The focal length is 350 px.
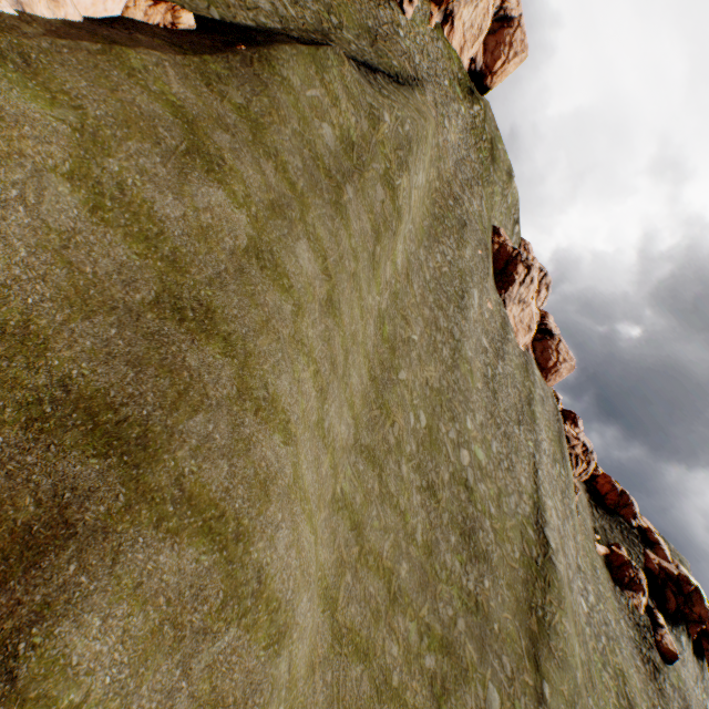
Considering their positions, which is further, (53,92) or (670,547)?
(670,547)

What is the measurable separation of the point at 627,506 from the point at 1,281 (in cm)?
7736

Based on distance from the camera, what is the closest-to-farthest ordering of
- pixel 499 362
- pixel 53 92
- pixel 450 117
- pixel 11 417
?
pixel 11 417, pixel 53 92, pixel 499 362, pixel 450 117

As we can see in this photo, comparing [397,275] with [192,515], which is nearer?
[192,515]

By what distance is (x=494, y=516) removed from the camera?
87.4 feet

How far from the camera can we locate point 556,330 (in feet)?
181

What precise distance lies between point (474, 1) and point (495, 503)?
203ft

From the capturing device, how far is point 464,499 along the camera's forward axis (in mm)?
24500

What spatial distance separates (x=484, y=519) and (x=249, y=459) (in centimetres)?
2233

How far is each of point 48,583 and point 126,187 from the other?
829 cm

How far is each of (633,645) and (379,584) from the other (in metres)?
47.1

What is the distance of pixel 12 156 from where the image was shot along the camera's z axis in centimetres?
691

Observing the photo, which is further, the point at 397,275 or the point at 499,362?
the point at 499,362

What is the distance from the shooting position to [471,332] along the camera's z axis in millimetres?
34062

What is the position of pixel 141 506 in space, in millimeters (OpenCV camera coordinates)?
(-4230, 3021, 7031)

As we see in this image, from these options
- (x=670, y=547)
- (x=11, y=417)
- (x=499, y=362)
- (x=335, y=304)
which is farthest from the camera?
(x=670, y=547)

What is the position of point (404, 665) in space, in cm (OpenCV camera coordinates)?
(219, 1352, 1542)

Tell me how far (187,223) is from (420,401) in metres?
18.3

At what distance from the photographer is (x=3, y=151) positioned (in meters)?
6.80

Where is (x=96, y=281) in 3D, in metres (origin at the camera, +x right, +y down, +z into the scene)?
(-5.66, -1.59, 7.79)

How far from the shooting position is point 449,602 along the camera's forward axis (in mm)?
19422

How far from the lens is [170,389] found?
8133mm

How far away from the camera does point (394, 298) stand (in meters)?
23.3
